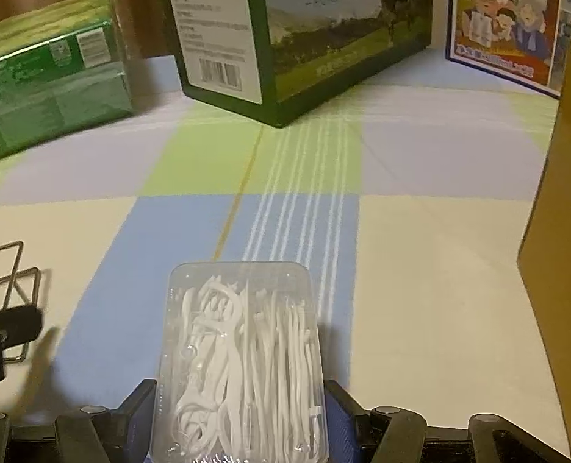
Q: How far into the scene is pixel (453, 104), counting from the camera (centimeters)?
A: 37.8 centimeters
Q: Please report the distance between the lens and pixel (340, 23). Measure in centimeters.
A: 35.5 centimeters
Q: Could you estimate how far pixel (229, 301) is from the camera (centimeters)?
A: 15.0 centimeters
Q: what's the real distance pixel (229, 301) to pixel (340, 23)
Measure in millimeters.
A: 293 millimeters
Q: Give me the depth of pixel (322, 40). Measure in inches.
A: 13.7 inches
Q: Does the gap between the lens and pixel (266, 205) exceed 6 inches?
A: yes
